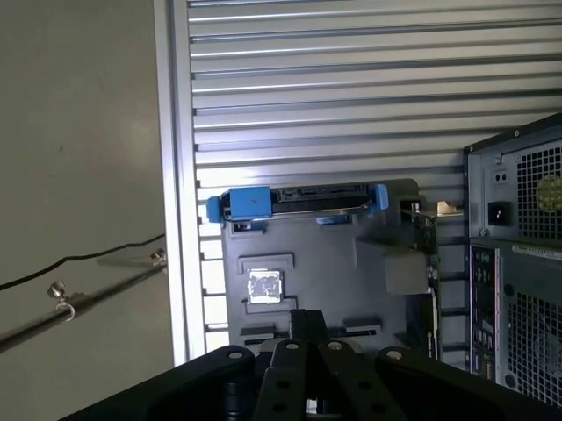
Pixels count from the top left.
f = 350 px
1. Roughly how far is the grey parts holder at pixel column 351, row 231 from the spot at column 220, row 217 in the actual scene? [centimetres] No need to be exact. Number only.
19
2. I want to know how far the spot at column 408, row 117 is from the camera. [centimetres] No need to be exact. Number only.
38
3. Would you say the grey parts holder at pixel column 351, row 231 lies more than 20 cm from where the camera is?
Yes
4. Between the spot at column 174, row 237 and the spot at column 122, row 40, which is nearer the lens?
spot at column 174, row 237
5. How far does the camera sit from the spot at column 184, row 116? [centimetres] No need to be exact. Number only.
38
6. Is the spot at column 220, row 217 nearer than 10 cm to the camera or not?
No
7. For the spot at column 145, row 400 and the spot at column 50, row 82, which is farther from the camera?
spot at column 50, row 82
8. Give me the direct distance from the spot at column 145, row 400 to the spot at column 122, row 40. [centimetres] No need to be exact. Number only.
135
